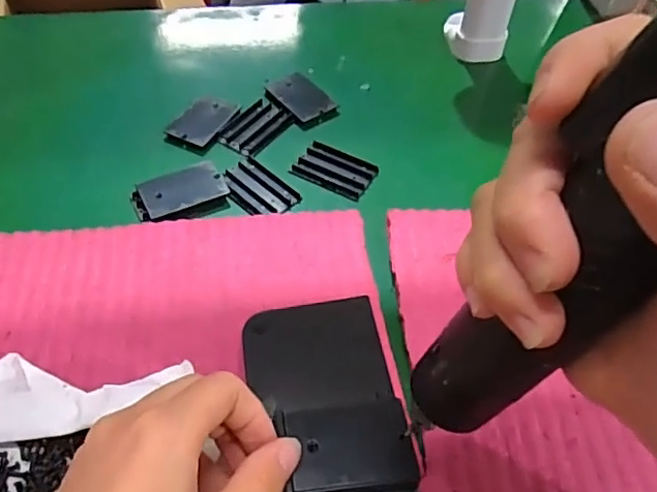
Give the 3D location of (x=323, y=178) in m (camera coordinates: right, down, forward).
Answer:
(-0.004, -0.048, 0.423)

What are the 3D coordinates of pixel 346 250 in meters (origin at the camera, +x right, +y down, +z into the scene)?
(0.010, 0.003, 0.377)

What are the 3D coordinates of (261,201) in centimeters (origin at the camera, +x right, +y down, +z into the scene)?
(-4.6, -3.0, 40.0)

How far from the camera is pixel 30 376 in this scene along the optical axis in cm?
29.5

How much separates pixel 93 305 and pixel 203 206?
96 mm

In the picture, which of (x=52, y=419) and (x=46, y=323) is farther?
(x=46, y=323)

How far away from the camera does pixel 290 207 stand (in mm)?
402

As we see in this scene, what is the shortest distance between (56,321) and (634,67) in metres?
0.305

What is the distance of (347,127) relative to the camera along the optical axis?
0.454 m

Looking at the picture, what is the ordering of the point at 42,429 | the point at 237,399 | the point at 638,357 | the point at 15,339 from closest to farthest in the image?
the point at 638,357
the point at 237,399
the point at 42,429
the point at 15,339

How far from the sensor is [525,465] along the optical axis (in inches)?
11.63

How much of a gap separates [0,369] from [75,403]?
0.165 feet

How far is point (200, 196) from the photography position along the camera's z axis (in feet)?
1.293

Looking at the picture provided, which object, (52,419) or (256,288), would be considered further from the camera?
(256,288)

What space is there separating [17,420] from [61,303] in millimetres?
76

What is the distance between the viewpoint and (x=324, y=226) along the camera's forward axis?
0.388 meters

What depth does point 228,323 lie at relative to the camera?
1.112 ft

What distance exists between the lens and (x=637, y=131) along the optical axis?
0.113 m

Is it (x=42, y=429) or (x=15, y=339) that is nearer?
(x=42, y=429)

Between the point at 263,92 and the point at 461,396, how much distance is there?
1.073ft

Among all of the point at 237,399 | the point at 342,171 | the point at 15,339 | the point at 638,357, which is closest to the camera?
the point at 638,357

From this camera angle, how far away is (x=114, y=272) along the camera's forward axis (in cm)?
35.4

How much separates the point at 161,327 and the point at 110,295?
0.039 m
